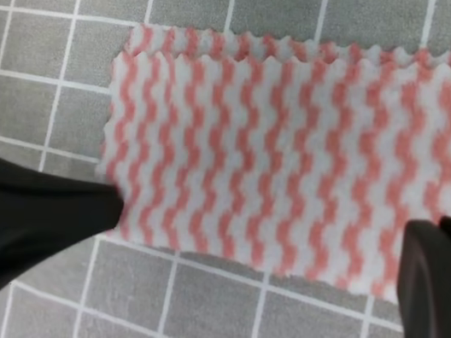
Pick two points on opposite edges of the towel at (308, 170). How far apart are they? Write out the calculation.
Real span ≈ 10.9 cm
Edges: (299, 275), (320, 45)
Span in the image = √((320 − 299)² + (275 − 45)²) = 231 px
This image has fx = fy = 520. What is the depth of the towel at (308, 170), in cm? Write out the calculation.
Distance from the camera = focal length × real span ÷ span in the image = 520 × 10.9 ÷ 231 = 24.5 cm
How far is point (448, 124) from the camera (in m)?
0.225
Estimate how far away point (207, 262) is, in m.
0.257
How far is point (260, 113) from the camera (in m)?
0.255
